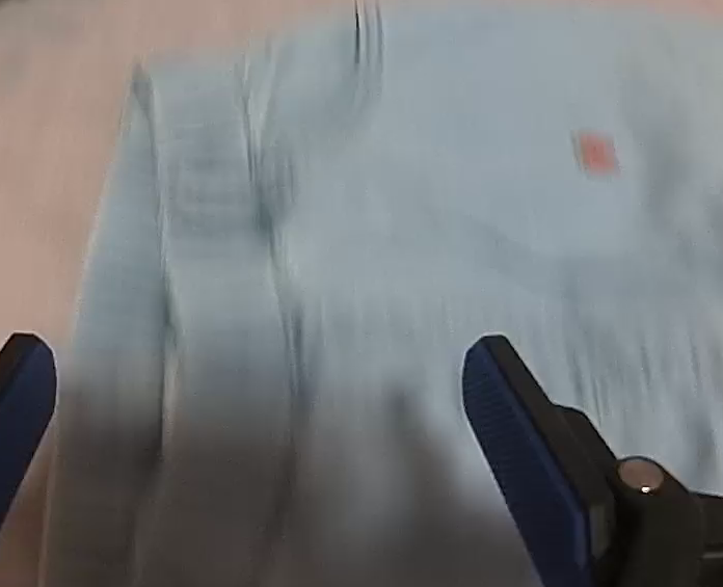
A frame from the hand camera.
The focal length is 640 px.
the spot at pixel <255, 189> or the spot at pixel <167, 495> in front: The spot at pixel <167, 495>.
the spot at pixel <155, 206> behind the spot at pixel <257, 574> (depth): 4.0 cm.
the spot at pixel <155, 206> to the spot at pixel <167, 495> straight line: 8.2 cm.
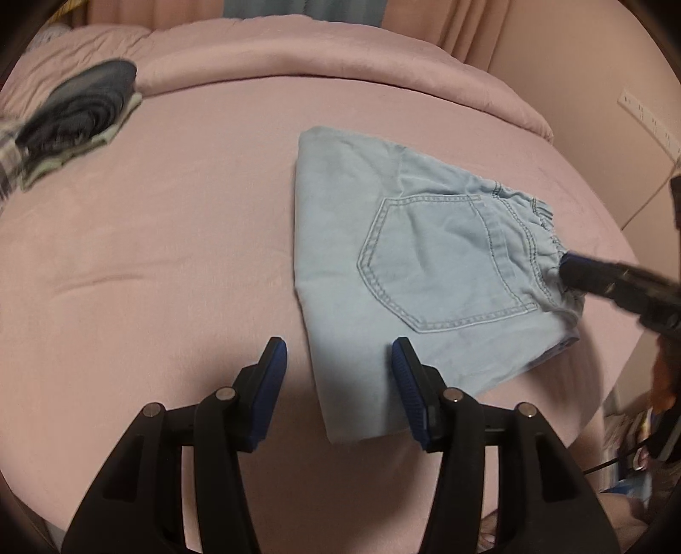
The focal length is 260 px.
the spot at pixel <223, 78> or the spot at pixel <330, 480> in front: The spot at pixel <330, 480>.
the spot at pixel <409, 242> behind the spot at pixel <179, 304> (depth): 2.8 cm.
the spot at pixel <330, 480> to the spot at pixel <210, 299> straight line: 11.2 cm.
